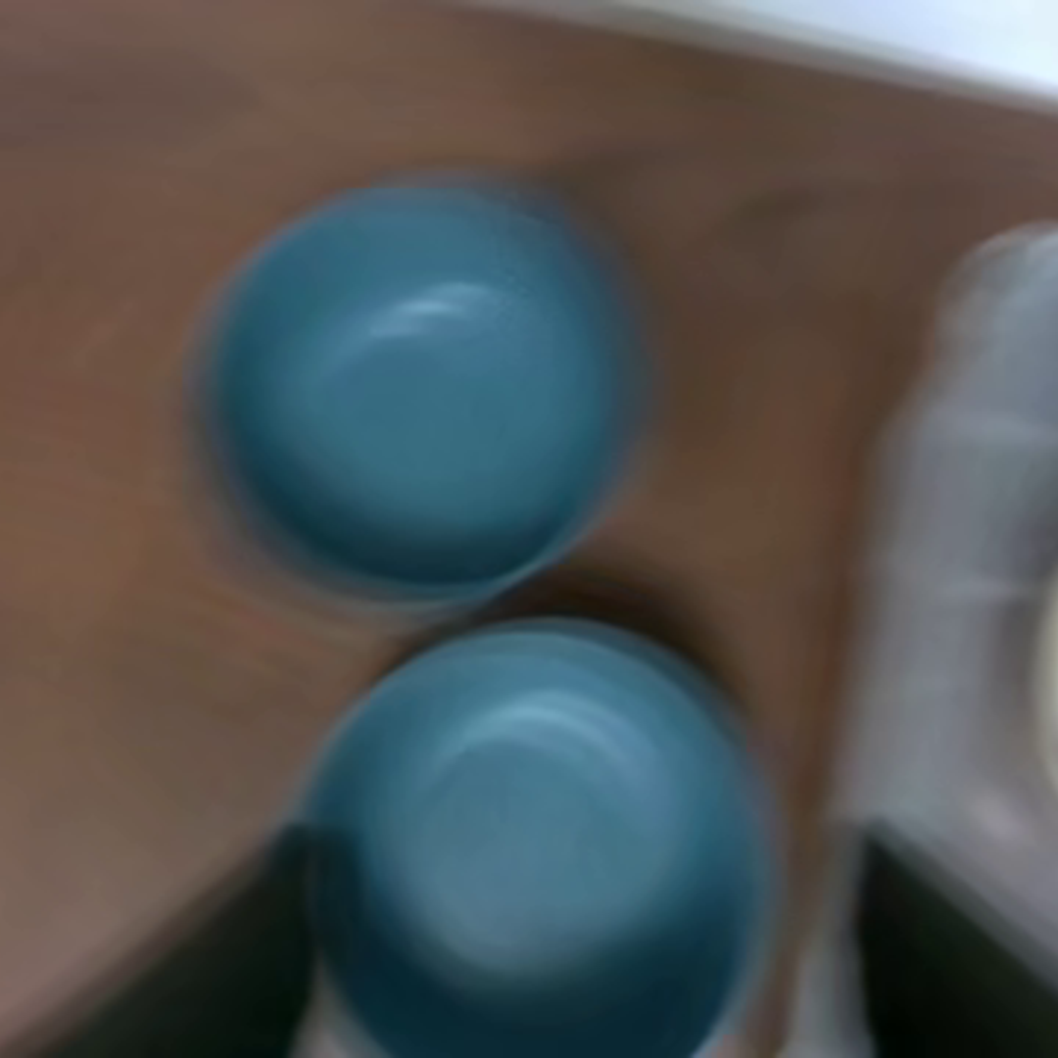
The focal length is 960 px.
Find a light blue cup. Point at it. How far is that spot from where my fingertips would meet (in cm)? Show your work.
Where the fingertips would meet: pixel (554, 868), depth ~ 9.5 cm
Light blue cup: pixel (536, 806), depth ~ 39.2 cm
Ahead = object depth - fingertip depth = 39.2 - 9.5 = 29.7 cm
Right of the fingertips ~ -1.0 cm
Down from the fingertips ~ 7.9 cm
Distance = sqrt(ahead**2 + right**2 + down**2) = sqrt(29.7**2 + (-1.0)**2 + 7.9**2) = 30.7 cm
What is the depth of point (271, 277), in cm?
37.5
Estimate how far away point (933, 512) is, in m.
0.416
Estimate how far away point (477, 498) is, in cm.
41.8
